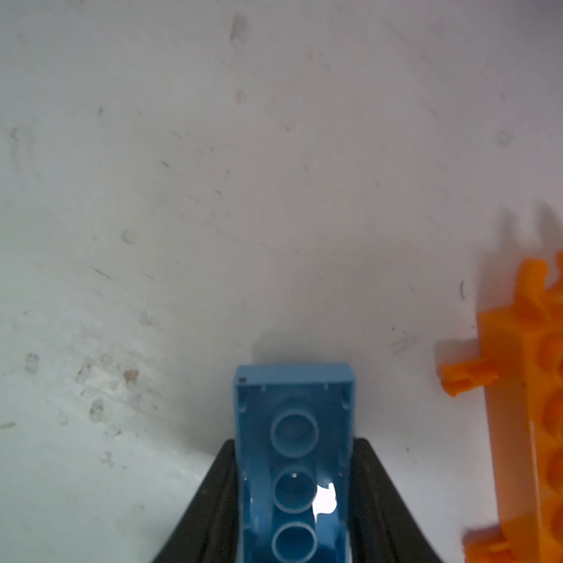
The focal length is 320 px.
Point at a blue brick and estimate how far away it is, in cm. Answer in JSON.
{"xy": [292, 401], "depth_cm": 8.2}
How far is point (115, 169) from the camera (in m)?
0.08
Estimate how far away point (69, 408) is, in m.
0.09
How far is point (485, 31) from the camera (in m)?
0.08
